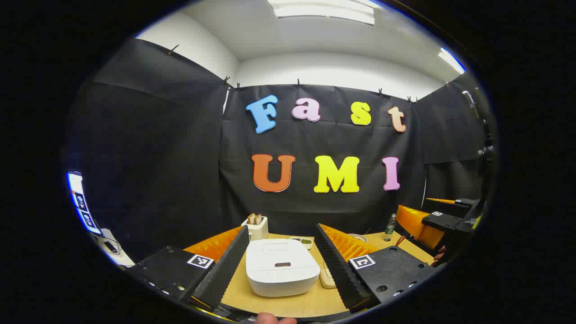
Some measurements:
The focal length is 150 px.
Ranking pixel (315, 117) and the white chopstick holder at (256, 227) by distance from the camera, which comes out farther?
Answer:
Pixel (315, 117), I'd say.
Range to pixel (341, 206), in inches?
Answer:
Close to 37.0in.
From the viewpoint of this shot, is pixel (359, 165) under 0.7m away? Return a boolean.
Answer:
False
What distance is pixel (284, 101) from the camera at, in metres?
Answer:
About 1.059m.
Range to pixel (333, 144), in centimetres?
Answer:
About 99.6cm.
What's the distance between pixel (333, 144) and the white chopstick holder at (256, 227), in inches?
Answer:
It's about 31.5in.
